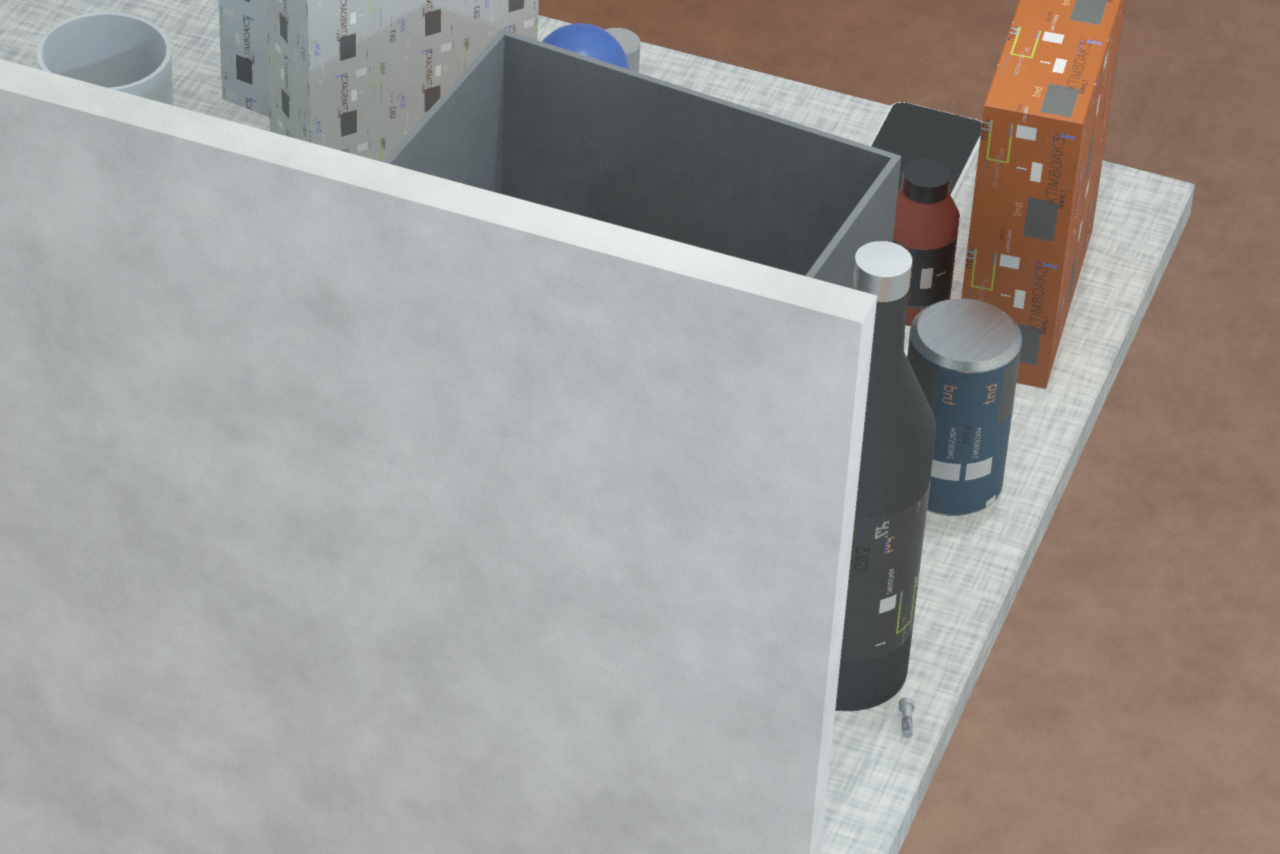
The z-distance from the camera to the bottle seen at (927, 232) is 2.49 m.
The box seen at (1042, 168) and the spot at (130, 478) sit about 0.69 m from each other.
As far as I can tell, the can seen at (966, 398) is 2.33 m from the camera.
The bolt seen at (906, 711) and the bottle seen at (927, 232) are 0.36 m apart.
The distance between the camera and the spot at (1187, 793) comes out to 3.26 m.
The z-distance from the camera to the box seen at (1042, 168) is 2.38 m.
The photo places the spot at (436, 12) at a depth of 2.50 m.
